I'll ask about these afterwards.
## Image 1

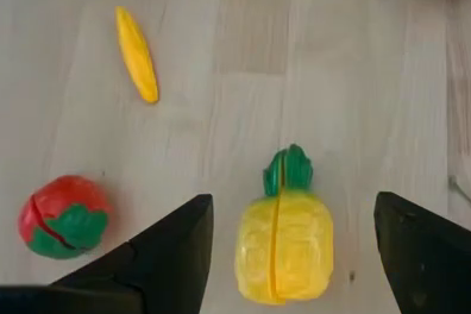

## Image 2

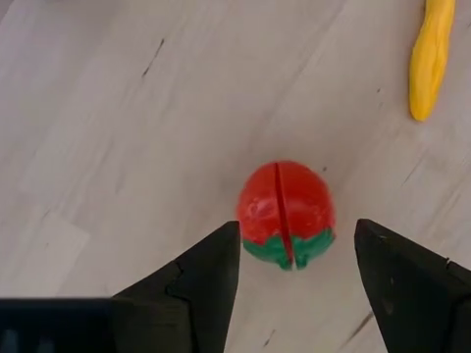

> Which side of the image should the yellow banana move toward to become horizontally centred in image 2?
Left.
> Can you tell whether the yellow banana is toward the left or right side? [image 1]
Left.
